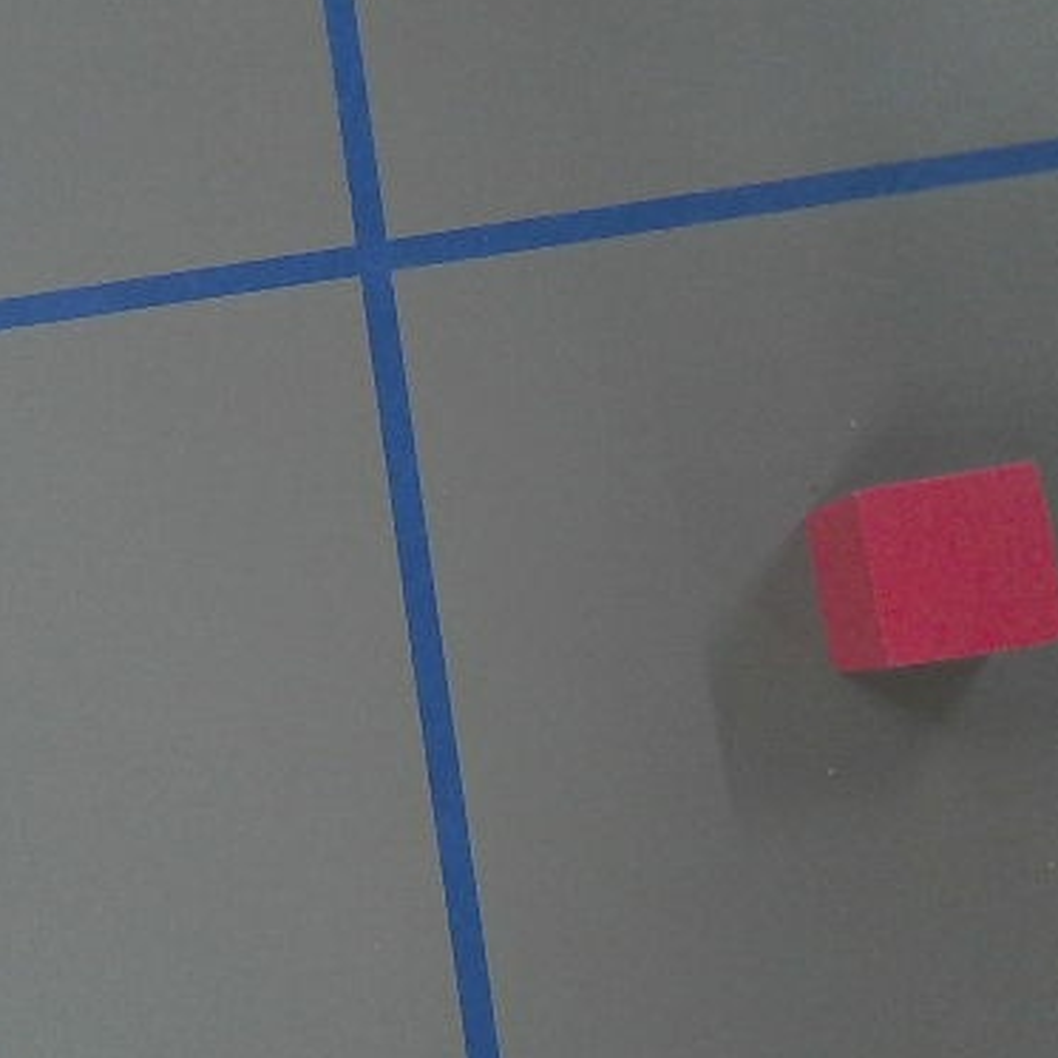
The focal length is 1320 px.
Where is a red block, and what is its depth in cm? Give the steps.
Location: (940, 565)
Opposite edges: (814, 591), (1055, 550)
Size in pixels = √((1055 - 814)² + (591 - 550)²) = 244 px
Real size ≈ 6.9 cm
Distance from the camera = focal length · real size / size in pixels = 1320 · 6.9 / 244 = 37.3 cm
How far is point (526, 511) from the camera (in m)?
0.415
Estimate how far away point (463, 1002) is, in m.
0.411
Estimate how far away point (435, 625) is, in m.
0.415
